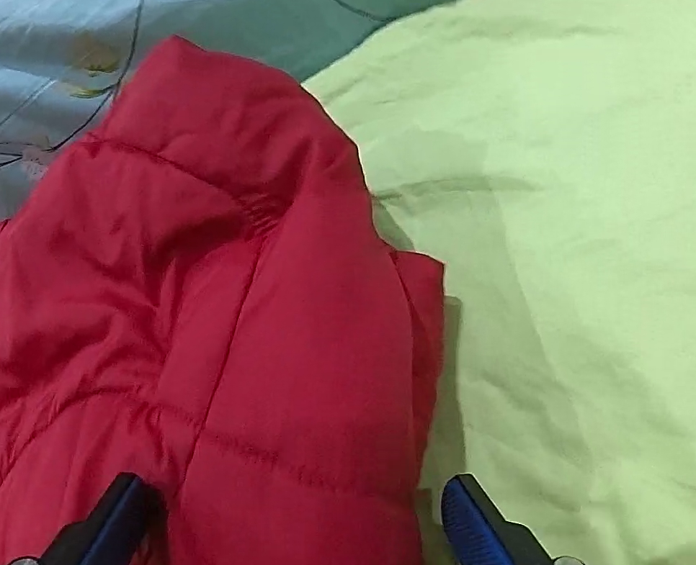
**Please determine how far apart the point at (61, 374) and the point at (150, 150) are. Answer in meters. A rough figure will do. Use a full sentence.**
Taking depth into account, the point at (61, 374) and the point at (150, 150) are 0.09 m apart.

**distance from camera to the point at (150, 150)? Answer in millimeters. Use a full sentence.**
The estimated depth of the point at (150, 150) from the camera is 147 mm.

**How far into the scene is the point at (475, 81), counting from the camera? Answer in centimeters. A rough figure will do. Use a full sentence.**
The z-distance from the camera to the point at (475, 81) is 20 cm.

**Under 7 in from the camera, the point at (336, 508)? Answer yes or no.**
yes

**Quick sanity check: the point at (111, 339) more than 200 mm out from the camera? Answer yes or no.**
no

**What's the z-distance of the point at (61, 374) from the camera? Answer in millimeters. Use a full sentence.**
The point at (61, 374) sits 133 mm from the camera.

